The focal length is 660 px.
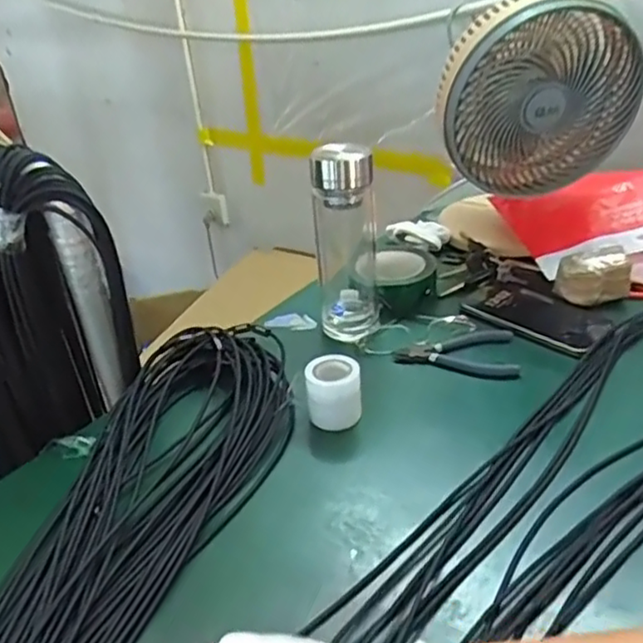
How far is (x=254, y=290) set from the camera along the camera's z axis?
1.702 meters

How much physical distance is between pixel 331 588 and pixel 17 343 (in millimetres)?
368

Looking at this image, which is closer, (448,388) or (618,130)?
(448,388)

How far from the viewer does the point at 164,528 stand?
0.524 metres

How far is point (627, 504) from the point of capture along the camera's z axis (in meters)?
0.520

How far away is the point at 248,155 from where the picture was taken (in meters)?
1.700

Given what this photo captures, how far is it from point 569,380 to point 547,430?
0.087 metres

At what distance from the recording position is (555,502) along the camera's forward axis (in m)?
0.524

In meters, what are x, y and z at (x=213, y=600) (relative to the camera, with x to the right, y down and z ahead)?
(-0.077, 0.200, 0.475)

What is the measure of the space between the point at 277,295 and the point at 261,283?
0.163ft

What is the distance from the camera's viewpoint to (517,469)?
54.5cm

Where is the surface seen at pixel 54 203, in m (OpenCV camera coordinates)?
(-0.231, -0.102, 0.575)

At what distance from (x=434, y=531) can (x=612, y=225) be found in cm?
53.2

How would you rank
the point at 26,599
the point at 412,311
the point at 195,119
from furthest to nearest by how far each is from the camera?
the point at 195,119 → the point at 412,311 → the point at 26,599

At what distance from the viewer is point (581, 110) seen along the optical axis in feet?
2.510

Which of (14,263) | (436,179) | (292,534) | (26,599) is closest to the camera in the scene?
(26,599)

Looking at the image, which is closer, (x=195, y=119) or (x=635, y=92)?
(x=635, y=92)

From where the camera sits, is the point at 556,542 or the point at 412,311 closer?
the point at 556,542

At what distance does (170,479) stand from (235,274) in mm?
1148

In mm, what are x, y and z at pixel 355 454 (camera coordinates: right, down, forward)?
(30, 119, 594)

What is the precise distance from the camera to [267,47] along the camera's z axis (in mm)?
1482

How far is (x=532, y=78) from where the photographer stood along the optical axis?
0.726 meters

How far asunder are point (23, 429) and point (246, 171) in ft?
3.769
